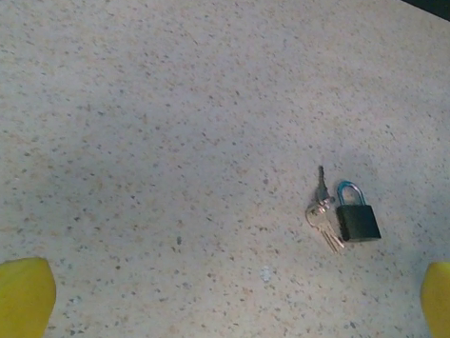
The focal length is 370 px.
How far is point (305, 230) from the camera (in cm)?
28.2
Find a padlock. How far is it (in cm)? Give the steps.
Position in the image: (359, 227)
Edges: (348, 180), (362, 241)
Apparent span = sqrt((362 - 348)^2 + (241 - 180)^2) = 63 px
Real span ≈ 5.3 cm
Distance from the camera = focal length * real span / apparent span = 370 * 5.3 / 63 = 31.1 cm
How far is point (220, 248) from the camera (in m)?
0.25
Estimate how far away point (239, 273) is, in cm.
24.6
